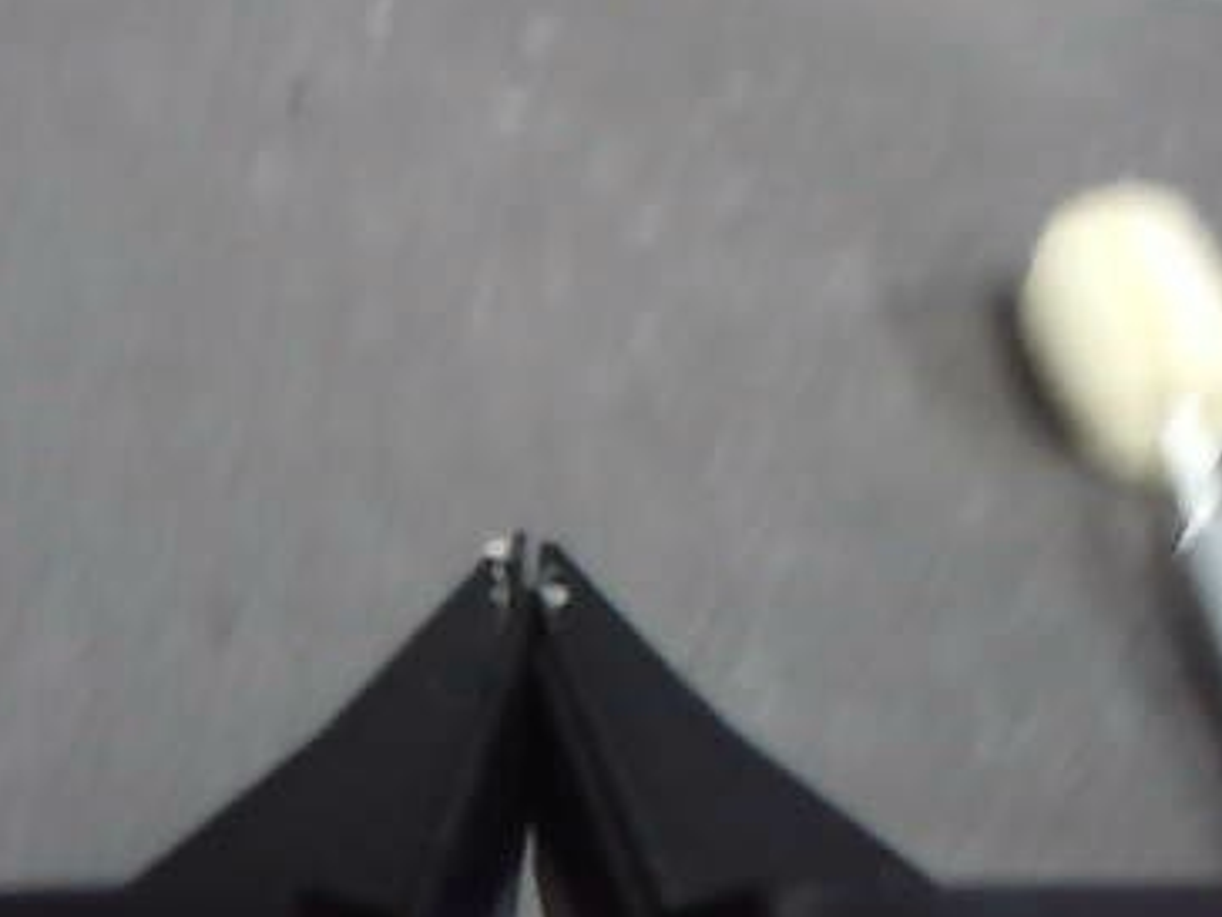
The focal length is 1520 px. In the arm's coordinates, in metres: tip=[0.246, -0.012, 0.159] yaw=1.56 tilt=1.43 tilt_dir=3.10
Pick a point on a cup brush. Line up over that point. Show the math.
Cup brush: at (1190, 488)
Where the gripper would land: below the picture
Gap right in the picture ≈ 0.195 m
Gap up in the picture ≈ 0.216 m
Picture right, in the arm's axes = (cos(yaw), sin(yaw)) = (cos(1.56), sin(1.56)) = (0.011, 1.000)
Picture up, in the arm's axes = (-sin(yaw), cos(yaw)) = (-1.000, 0.011)
Move = gap right × picture right + gap up × picture up = 0.195 × (0.011, 1.000) + 0.216 × (-1.000, 0.011) = (-0.214, 0.197) m
Goal = tip + move = (0.246, -0.012) + (-0.214, 0.197) = (0.032, 0.185) m
Distance to move = √((-0.214)² + 0.197²) = 0.291 m
Lined up before the move (within 0.02 m)? 0.291 ≥ 0.02, so no
